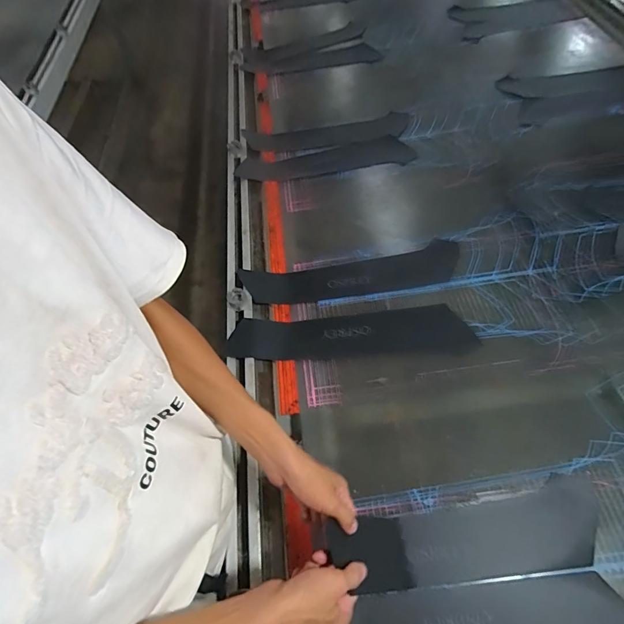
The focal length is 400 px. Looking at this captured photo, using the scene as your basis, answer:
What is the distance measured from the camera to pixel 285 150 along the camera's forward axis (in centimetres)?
107.4

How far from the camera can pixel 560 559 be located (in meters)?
0.544

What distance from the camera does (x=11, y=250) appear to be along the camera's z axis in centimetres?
24.0

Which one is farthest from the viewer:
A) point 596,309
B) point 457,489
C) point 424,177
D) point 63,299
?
point 424,177

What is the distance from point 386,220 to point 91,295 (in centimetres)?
71.2

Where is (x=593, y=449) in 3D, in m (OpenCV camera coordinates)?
(0.440, 0.215, 0.618)

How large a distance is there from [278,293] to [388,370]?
27.4 centimetres

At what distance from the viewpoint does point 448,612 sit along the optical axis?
51.6 centimetres

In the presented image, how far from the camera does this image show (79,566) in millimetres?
276

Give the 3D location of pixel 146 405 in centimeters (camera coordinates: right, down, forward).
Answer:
(-14.8, 8.3, 35.4)

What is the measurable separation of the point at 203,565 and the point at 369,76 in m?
1.353

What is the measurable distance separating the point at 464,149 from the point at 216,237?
4.510ft

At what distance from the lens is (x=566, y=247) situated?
2.750ft

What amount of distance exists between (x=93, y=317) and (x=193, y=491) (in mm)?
233

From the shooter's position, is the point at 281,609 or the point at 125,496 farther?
the point at 281,609

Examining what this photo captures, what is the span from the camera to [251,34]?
146.2cm

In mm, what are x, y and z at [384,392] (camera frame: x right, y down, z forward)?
(128, 141, 695)

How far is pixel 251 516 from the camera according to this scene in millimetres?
577

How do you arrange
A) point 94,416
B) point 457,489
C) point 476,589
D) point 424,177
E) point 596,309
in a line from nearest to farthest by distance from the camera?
1. point 94,416
2. point 476,589
3. point 457,489
4. point 596,309
5. point 424,177

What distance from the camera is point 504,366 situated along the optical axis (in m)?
0.699

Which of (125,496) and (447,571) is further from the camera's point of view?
(447,571)

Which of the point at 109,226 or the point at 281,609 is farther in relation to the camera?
the point at 281,609

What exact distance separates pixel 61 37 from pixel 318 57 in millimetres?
1022
